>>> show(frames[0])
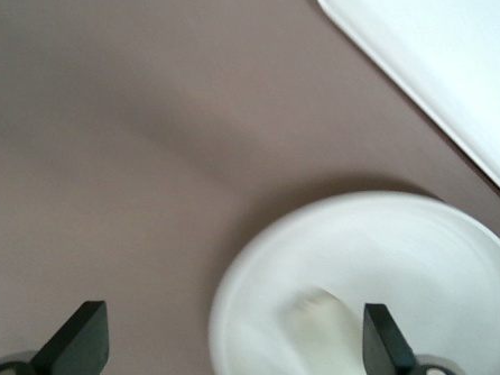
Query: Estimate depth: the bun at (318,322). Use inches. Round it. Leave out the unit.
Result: 11
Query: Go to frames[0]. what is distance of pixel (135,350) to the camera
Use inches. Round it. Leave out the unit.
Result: 12
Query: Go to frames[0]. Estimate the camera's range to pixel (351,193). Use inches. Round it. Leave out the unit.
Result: 11
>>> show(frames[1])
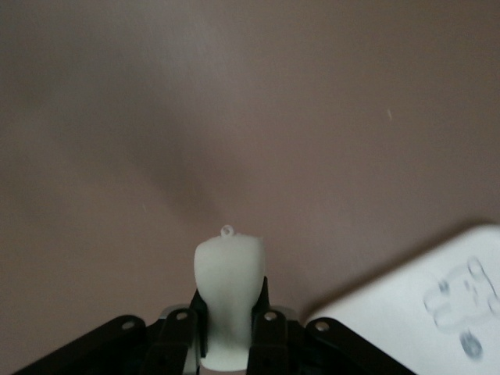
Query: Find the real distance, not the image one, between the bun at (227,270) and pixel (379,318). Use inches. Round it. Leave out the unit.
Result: 9
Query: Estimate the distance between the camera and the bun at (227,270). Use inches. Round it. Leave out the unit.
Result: 5
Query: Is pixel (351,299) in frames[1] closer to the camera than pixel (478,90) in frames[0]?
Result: No
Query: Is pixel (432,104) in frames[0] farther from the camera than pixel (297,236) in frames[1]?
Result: No
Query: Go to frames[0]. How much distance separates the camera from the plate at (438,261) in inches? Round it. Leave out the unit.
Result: 11
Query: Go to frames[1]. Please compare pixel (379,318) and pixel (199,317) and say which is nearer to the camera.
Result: pixel (199,317)
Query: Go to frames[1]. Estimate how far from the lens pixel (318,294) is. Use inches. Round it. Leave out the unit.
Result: 12
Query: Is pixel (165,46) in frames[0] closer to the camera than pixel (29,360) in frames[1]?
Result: Yes
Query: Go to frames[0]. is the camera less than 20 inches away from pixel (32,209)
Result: Yes
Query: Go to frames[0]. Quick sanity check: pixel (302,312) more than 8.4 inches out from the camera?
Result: Yes
